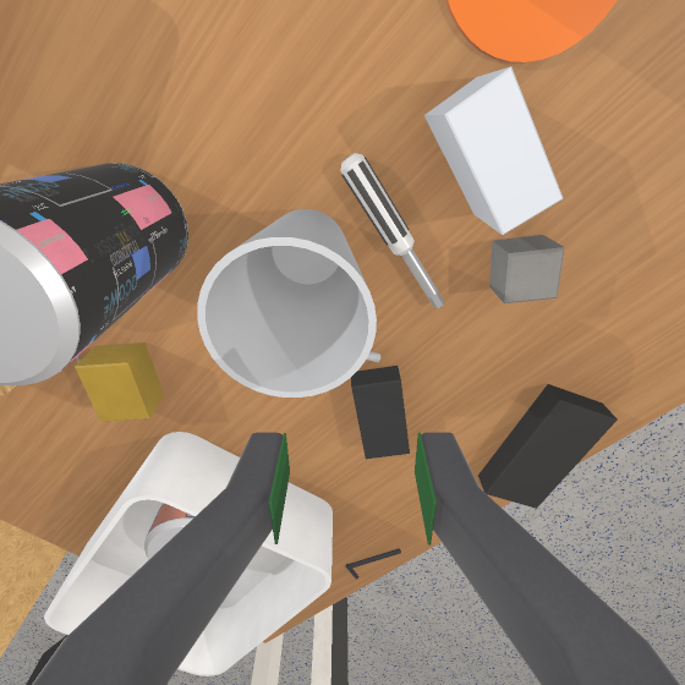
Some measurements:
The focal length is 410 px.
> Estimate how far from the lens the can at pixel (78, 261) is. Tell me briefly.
The camera is 0.140 meters from the can at pixel (78, 261).
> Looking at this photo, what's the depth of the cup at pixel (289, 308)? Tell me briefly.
0.224 meters, roughly.
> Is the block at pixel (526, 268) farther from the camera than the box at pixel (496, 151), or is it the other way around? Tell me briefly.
It's the block.
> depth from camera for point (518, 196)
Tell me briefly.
Looks like 0.184 meters.
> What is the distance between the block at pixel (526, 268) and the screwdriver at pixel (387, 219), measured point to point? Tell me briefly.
About 0.081 meters, straight-line.
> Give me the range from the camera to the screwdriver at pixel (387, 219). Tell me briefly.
0.223 meters.
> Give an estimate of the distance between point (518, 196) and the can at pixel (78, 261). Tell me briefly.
roughly 0.181 meters
